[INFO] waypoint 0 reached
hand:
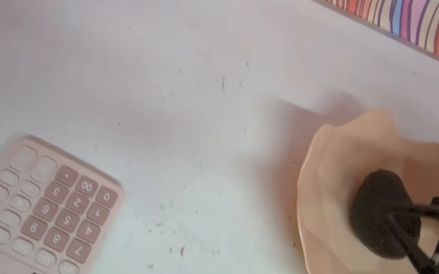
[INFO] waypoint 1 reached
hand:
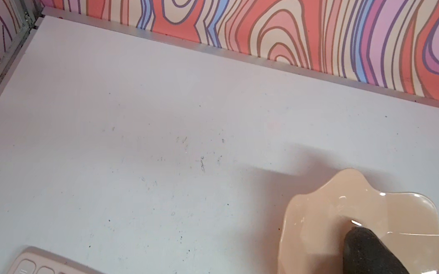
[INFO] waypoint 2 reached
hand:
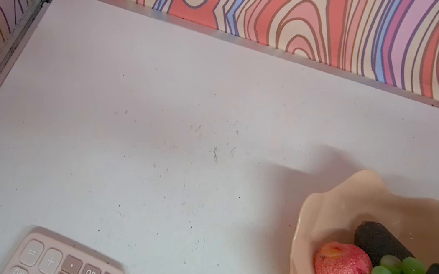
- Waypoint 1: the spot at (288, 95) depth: 52 cm
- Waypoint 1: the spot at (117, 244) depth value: 32 cm
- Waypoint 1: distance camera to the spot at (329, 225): 39 cm
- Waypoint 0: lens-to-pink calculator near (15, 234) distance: 22 cm
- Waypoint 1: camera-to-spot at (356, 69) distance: 59 cm
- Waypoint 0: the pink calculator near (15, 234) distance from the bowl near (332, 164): 35 cm
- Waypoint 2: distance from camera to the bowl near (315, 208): 35 cm
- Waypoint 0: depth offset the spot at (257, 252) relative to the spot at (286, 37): -13 cm
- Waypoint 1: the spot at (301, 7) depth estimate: 49 cm
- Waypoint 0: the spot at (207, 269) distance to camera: 29 cm
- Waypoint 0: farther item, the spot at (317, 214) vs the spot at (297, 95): the spot at (297, 95)
